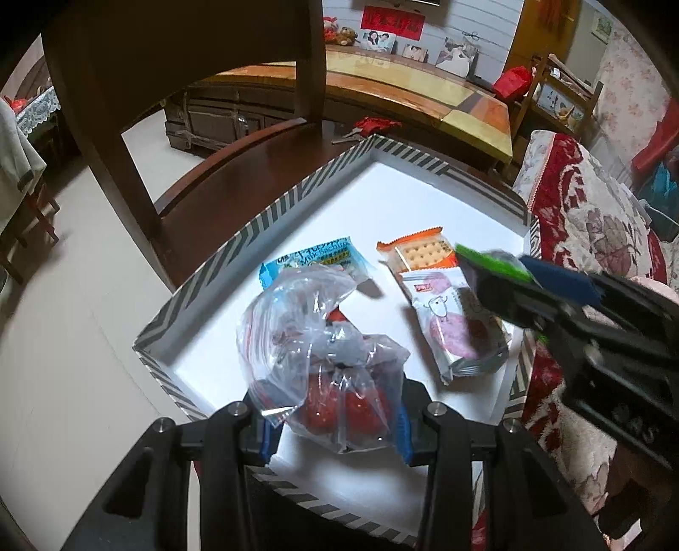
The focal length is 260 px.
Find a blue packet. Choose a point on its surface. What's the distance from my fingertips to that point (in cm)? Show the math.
Where the fingertips would meet: pixel (335, 360), depth ≈ 13.1 cm
Blue packet: pixel (340, 251), depth ≈ 17.7 cm
Forward = object depth - fingertip depth = 17.7 - 13.1 = 4.6 cm
Right of the fingertips ≈ 0.3 cm
Down from the fingertips ≈ -6.3 cm
Distance = sqrt(forward^2 + right^2 + down^2) = sqrt(4.6^2 + 0.3^2 + (-6.3)^2) = 7.8 cm
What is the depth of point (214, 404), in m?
0.143
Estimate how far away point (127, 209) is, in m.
0.180
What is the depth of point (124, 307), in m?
0.626
